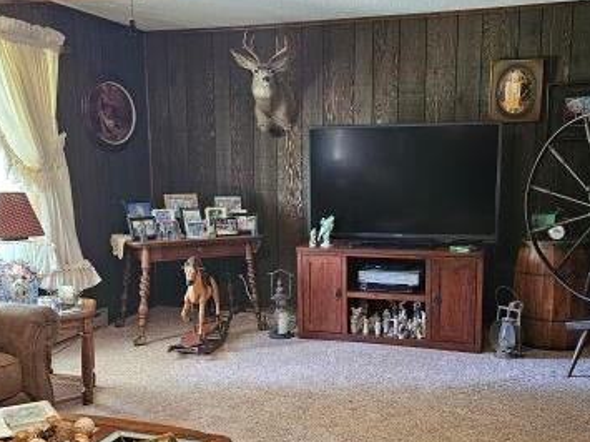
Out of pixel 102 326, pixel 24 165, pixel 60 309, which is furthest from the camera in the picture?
pixel 102 326

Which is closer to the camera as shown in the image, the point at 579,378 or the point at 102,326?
the point at 579,378

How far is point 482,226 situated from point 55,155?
2.93 metres

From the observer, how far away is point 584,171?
14.8ft

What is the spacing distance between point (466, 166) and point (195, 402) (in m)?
2.37

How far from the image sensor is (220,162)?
5.47 m

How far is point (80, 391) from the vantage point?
3.48 m

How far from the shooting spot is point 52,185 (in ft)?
14.2

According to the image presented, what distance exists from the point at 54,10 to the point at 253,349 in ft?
8.87

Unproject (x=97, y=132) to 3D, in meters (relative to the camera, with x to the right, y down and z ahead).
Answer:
(-1.50, -0.67, 4.93)

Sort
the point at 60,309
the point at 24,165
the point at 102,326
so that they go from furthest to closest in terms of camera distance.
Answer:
the point at 102,326 → the point at 24,165 → the point at 60,309

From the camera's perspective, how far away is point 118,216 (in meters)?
5.20

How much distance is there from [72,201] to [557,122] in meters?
3.49

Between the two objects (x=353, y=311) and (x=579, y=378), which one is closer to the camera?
(x=579, y=378)

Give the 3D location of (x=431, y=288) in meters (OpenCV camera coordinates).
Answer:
(0.92, 0.45, 4.28)

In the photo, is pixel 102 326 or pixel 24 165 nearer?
pixel 24 165

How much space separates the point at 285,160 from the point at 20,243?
6.95ft

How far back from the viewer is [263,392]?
11.4 ft

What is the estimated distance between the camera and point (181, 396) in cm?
344

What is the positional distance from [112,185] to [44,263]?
1048 mm

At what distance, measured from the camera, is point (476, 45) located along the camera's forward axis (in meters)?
4.69

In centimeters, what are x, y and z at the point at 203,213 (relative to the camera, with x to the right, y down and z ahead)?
(-77, -6, 542)

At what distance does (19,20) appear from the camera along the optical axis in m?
4.13
